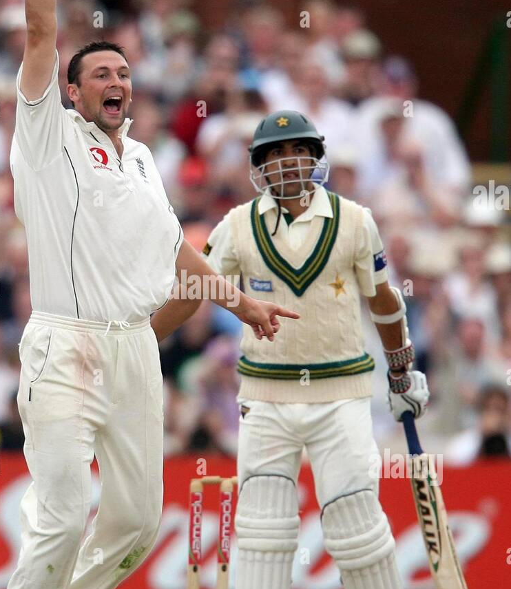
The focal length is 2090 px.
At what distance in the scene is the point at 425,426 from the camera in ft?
51.1

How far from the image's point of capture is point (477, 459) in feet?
49.3

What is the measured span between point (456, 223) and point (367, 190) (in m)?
0.79

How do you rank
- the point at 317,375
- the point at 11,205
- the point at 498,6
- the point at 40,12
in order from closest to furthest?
the point at 40,12 < the point at 317,375 < the point at 11,205 < the point at 498,6

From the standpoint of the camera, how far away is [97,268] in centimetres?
828

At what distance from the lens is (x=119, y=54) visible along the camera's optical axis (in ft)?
27.9

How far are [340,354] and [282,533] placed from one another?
84cm

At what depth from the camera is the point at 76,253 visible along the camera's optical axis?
825cm

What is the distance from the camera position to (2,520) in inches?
554

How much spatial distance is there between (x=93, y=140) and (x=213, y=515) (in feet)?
19.9

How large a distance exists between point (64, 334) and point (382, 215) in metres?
8.73

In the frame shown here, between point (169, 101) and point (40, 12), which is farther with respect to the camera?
point (169, 101)

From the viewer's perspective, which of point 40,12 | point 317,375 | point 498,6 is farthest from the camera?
point 498,6

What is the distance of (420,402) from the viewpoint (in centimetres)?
978

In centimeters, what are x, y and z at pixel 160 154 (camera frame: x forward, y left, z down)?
(1660, 76, -111)

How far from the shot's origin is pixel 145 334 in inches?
333

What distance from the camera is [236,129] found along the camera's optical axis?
16.7 metres

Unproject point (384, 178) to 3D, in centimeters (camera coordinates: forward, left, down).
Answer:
(1728, -107, -96)

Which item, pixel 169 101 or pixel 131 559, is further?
pixel 169 101

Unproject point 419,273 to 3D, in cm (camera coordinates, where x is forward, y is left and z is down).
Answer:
(1621, -127, -16)

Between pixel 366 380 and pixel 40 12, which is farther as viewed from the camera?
pixel 366 380

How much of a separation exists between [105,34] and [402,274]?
12.2 ft

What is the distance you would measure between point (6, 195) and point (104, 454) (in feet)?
26.3
